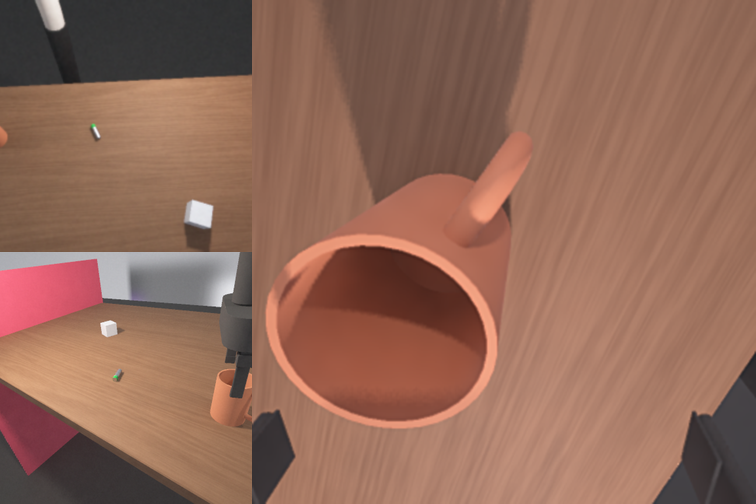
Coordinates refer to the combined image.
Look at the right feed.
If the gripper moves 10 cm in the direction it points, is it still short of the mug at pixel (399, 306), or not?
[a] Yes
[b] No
b
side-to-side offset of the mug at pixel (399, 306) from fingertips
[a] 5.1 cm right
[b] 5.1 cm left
b
